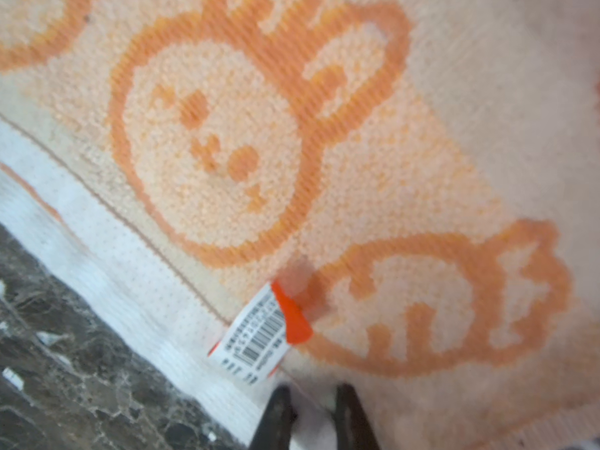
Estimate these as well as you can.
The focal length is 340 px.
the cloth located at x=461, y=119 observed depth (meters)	0.06
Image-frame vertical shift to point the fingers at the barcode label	up
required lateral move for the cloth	right
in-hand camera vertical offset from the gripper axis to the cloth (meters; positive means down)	-0.07
